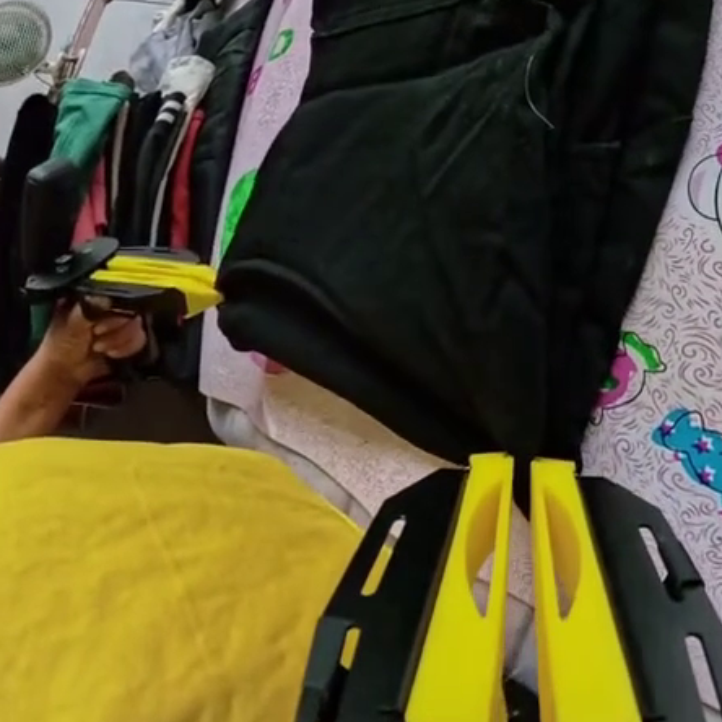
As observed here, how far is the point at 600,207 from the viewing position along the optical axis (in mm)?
157

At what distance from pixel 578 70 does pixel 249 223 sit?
21.2 centimetres

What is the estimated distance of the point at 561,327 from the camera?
166mm

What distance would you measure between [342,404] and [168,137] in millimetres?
534

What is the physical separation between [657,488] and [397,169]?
0.603 ft

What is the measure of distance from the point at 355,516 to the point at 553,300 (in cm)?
21.8

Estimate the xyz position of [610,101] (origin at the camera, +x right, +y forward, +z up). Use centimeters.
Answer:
(8.7, 14.7, 10.7)

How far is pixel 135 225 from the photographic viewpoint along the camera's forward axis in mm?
615

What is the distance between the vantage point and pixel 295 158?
270mm

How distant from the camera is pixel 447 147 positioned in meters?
0.191

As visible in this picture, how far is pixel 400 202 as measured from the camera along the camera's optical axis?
0.690ft

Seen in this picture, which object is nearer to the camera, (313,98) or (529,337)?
(529,337)

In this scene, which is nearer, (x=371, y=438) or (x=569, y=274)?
(x=569, y=274)

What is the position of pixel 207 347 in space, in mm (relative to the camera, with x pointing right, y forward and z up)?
(-190, 566, 21)

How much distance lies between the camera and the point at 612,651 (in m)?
0.052

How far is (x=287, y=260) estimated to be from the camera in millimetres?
266

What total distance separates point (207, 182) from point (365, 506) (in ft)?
1.713

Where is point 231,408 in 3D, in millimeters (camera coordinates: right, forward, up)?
(-150, 526, -50)

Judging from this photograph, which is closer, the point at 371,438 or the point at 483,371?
the point at 483,371

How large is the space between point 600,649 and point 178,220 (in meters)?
0.721

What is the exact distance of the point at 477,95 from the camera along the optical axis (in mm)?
182

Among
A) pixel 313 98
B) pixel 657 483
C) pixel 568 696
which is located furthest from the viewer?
pixel 313 98

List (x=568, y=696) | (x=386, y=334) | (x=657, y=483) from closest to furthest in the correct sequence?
(x=568, y=696), (x=657, y=483), (x=386, y=334)
